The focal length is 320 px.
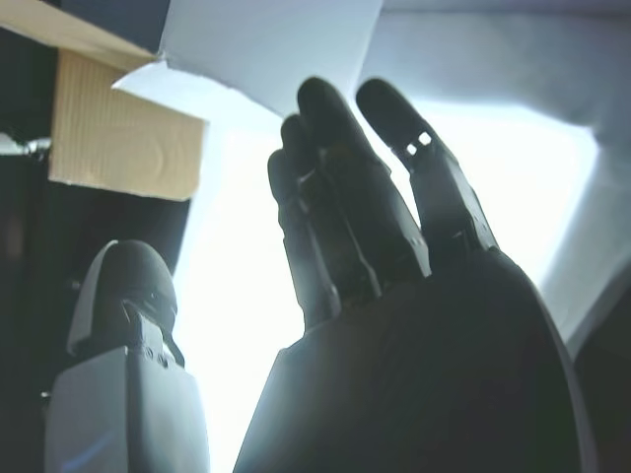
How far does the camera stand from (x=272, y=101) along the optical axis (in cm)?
19.8

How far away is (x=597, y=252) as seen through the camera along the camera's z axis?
244mm

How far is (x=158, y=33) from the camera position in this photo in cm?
14.7

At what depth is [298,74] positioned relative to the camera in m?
0.208

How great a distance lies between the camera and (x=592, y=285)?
24.5cm
